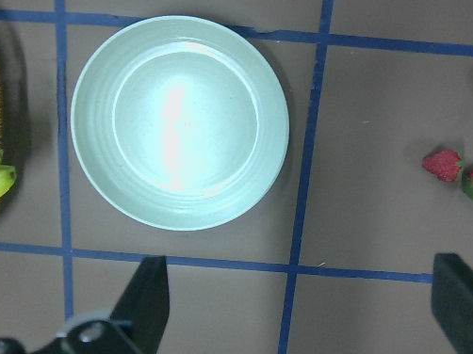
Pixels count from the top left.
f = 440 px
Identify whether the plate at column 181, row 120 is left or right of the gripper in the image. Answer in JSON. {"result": "left"}
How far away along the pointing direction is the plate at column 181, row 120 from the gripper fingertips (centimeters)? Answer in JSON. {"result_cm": 26.3}
